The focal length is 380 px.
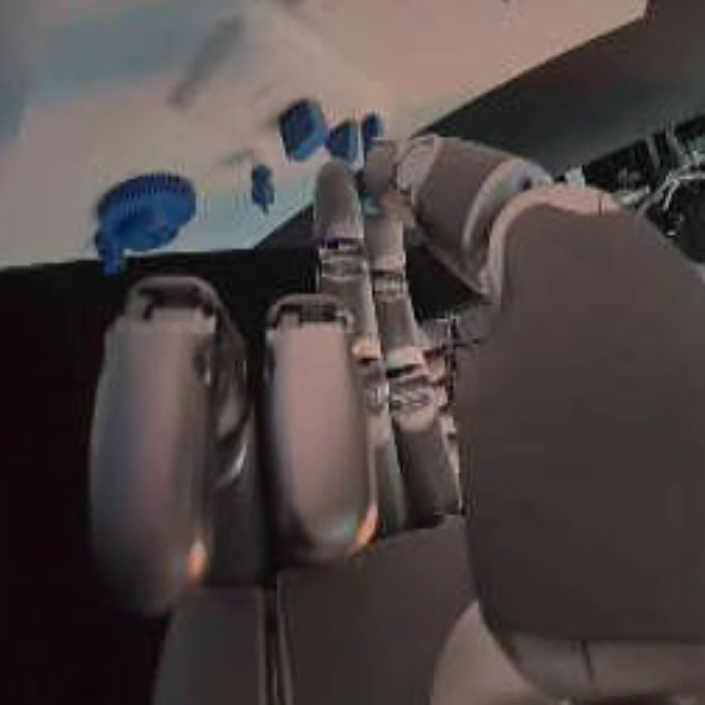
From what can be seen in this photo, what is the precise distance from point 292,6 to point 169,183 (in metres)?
0.118

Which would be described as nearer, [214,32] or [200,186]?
[214,32]

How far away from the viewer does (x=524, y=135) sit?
330 mm

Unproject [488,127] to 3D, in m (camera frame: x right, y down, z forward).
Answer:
(0.113, -0.159, 0.292)

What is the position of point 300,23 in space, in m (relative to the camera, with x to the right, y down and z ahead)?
(-0.028, -0.104, 0.133)

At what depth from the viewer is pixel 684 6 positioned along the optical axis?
14.6cm

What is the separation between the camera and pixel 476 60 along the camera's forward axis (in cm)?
18.6

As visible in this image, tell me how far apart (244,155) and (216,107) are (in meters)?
0.046

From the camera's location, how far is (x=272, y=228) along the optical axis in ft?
1.173

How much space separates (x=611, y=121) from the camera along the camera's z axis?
1.118 feet

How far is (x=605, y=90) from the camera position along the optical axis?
0.861 feet

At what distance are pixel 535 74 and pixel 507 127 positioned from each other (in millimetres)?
82

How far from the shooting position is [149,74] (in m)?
0.135

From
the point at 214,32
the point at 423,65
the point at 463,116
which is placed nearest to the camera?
the point at 214,32

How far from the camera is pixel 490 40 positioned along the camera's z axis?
16.9cm

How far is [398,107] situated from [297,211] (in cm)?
14.8

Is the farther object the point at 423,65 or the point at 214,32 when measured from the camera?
the point at 423,65

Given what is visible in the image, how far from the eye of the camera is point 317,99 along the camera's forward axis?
182 millimetres

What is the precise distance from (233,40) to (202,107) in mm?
39

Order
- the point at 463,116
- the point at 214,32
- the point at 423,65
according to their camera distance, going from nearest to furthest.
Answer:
1. the point at 214,32
2. the point at 423,65
3. the point at 463,116

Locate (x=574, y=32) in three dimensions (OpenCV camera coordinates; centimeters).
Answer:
(12.9, -16.2, 17.1)

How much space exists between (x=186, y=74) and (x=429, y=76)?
0.430 ft
